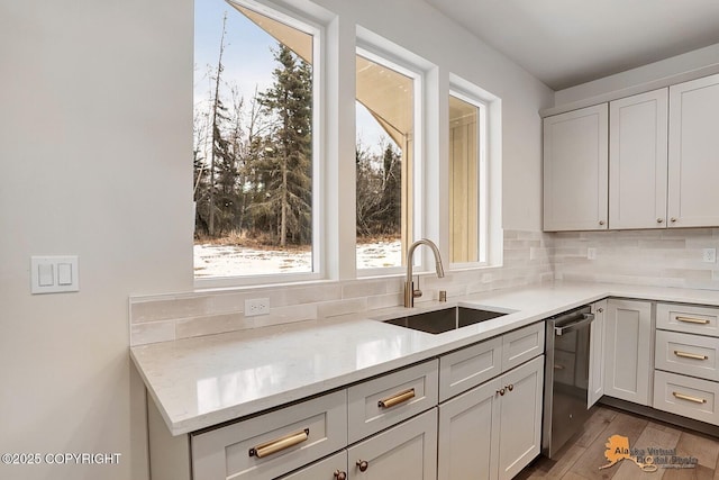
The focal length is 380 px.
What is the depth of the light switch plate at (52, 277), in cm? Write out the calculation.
Edge pixels: (30, 275), (78, 275)
Real size ≈ 14.4 cm
Size in the image = 78 - 30 = 48 px
Depth = focal length × real size / size in the image = 380 × 14.4 / 48 = 114.0 cm
